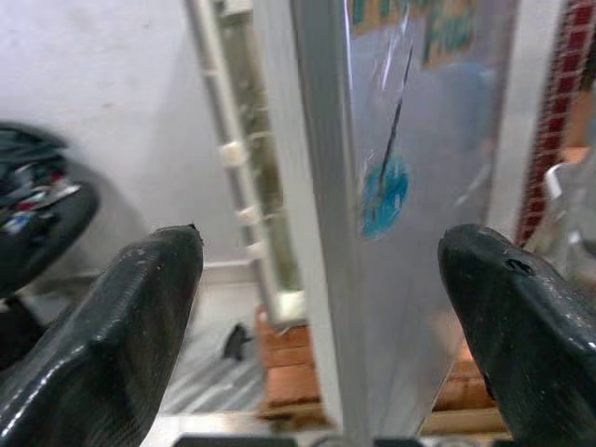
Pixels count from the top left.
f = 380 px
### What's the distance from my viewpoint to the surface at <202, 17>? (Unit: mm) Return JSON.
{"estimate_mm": 533}

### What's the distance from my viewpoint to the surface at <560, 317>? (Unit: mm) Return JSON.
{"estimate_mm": 61}

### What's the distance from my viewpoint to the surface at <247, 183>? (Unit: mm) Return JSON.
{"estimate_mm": 670}

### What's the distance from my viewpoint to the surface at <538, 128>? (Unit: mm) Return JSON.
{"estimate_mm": 999}

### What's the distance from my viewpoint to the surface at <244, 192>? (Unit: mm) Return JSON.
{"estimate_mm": 674}

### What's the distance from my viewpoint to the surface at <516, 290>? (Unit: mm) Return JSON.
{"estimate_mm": 69}

